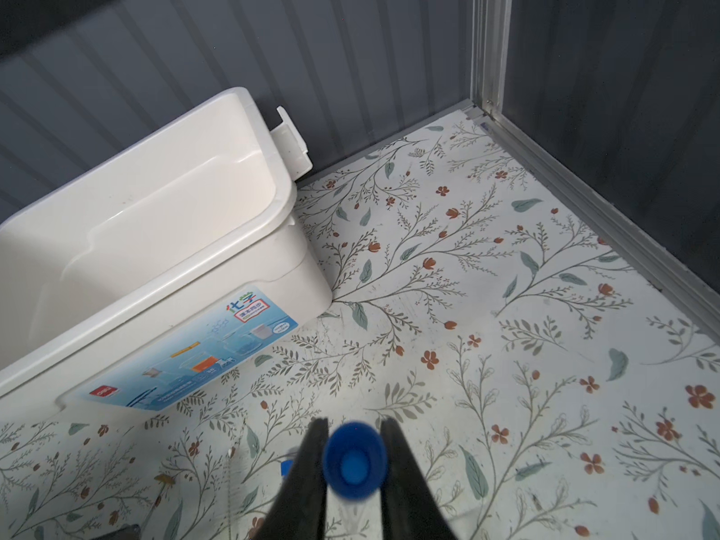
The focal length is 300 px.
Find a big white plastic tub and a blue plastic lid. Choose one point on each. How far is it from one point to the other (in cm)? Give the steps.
Big white plastic tub: at (159, 285), depth ≈ 20.5 cm
Blue plastic lid: at (354, 452), depth ≈ 7.4 cm
Gap in the image plane ≈ 13.6 cm
Depth gap = 20.5 − 7.4 = 13.1 cm
Straight-line distance = √(gap in the image plane² + depth gap²) = √(13.6² + 13.1²) = 18.9 cm
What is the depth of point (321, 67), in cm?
42.1
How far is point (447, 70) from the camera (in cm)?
47.9
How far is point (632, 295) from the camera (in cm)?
27.3
